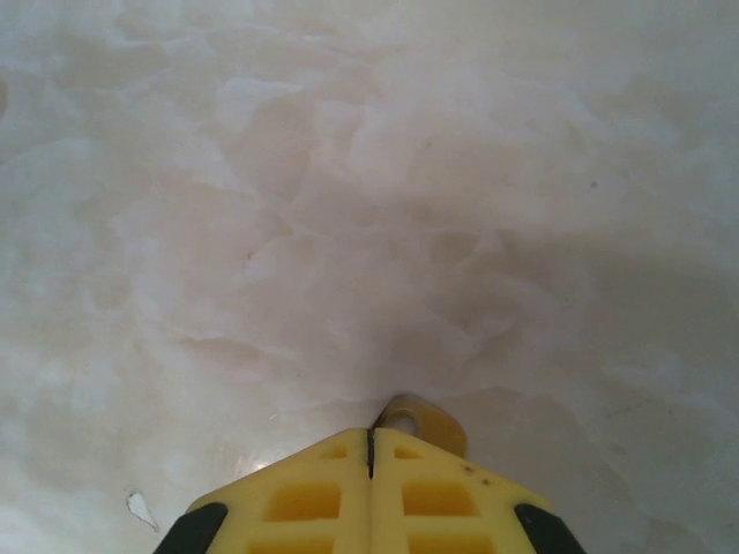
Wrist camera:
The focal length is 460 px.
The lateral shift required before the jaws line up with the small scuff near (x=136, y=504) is 6.0 centimeters to the left.
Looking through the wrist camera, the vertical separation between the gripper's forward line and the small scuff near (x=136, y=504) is 2.9 centimeters down.
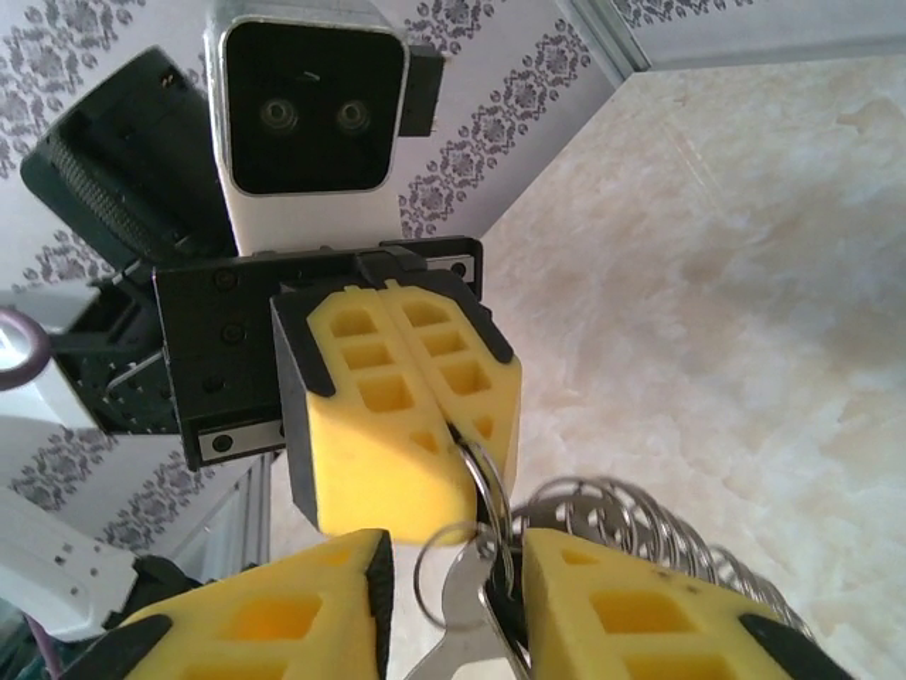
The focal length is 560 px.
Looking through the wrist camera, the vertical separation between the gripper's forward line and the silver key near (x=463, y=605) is 1.9 centimeters down.
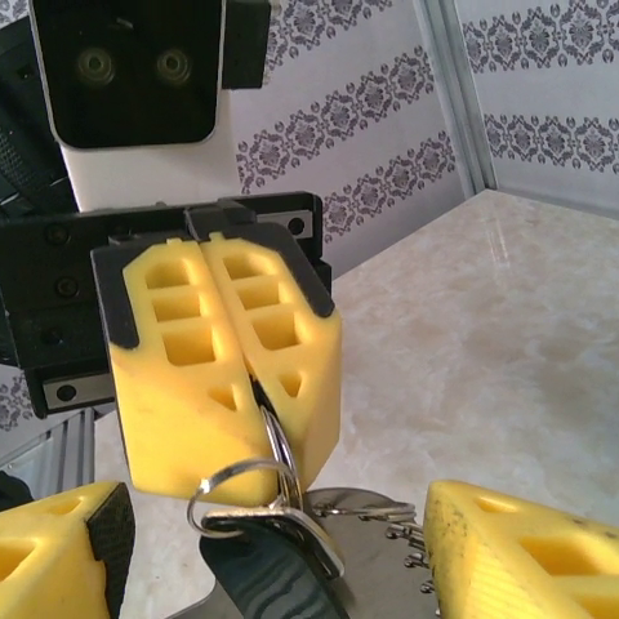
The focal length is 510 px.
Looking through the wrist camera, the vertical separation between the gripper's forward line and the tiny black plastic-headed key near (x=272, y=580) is 0.9 centimeters down.
